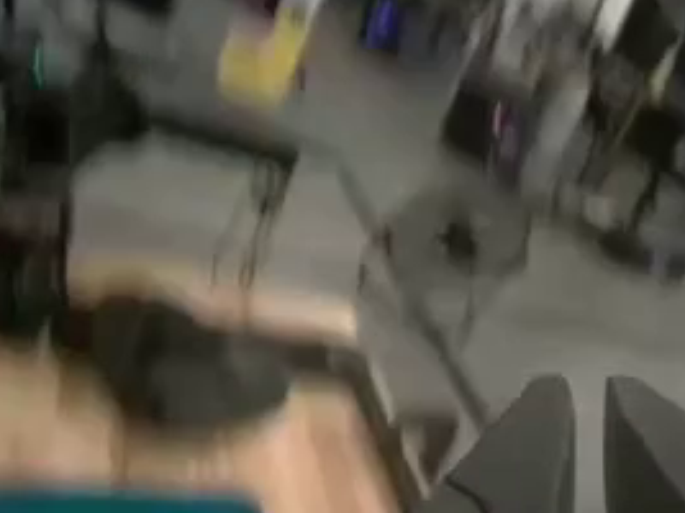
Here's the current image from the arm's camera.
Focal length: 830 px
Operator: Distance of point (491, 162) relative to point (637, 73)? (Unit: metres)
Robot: about 1.064 metres
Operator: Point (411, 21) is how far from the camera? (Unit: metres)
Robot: about 4.945 metres
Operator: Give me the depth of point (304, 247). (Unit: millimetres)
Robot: about 3170 millimetres
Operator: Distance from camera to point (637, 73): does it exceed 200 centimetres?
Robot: yes
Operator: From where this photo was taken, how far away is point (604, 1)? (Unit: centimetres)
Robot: about 462.7 centimetres
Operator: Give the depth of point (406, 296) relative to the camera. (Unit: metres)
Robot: about 3.145 metres
